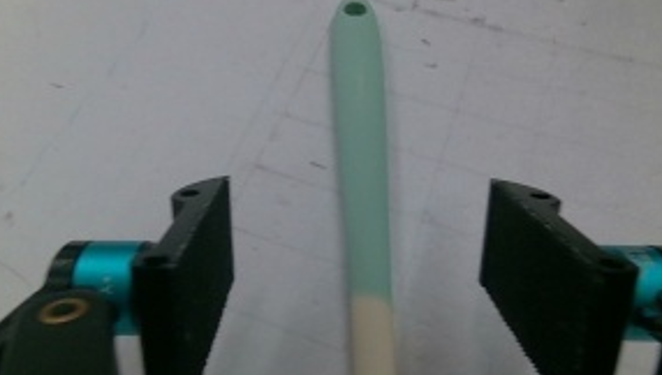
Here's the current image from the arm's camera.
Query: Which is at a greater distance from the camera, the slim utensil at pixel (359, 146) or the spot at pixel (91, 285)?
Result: slim utensil at pixel (359, 146)
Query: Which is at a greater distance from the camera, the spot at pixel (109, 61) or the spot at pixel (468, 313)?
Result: spot at pixel (109, 61)
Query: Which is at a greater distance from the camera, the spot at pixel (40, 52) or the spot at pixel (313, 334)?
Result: spot at pixel (40, 52)
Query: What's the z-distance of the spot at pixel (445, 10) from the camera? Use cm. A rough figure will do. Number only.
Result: 18
